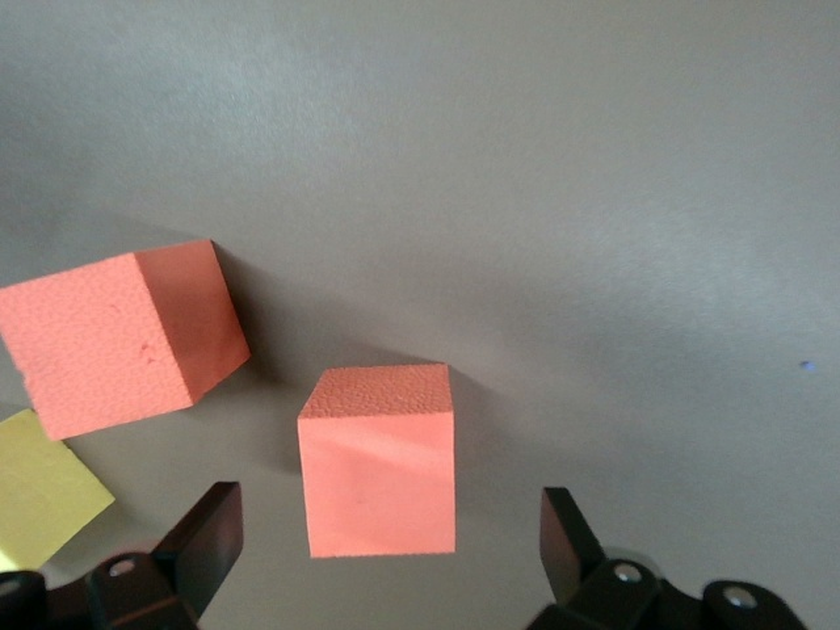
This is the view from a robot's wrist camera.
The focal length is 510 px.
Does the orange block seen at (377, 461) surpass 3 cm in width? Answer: yes
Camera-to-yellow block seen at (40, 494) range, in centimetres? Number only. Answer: 23.5
